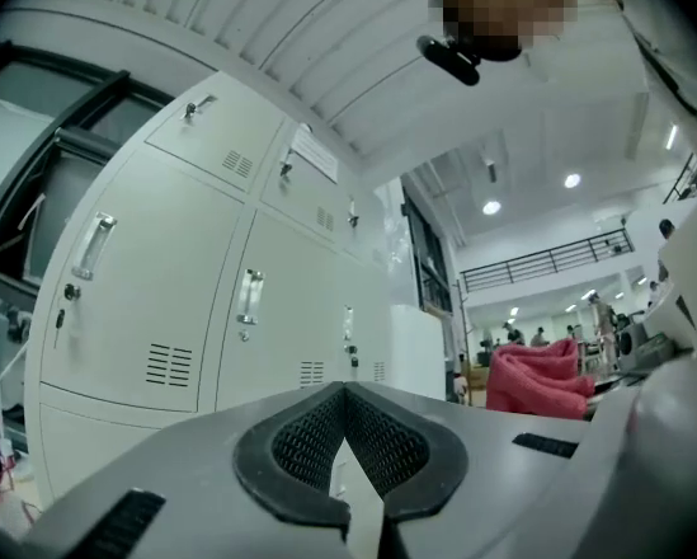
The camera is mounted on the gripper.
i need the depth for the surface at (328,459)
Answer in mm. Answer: about 77 millimeters
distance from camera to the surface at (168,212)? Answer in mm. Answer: about 261 millimeters
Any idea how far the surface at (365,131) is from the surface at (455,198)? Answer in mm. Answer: about 3546 millimeters
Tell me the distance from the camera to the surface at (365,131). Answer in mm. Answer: about 1550 millimeters
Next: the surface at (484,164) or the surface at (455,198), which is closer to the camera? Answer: the surface at (484,164)
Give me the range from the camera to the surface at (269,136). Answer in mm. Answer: about 499 millimeters
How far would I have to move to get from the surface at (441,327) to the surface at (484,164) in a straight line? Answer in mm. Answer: about 4226 millimeters
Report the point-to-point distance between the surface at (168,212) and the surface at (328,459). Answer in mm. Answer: about 431 millimeters
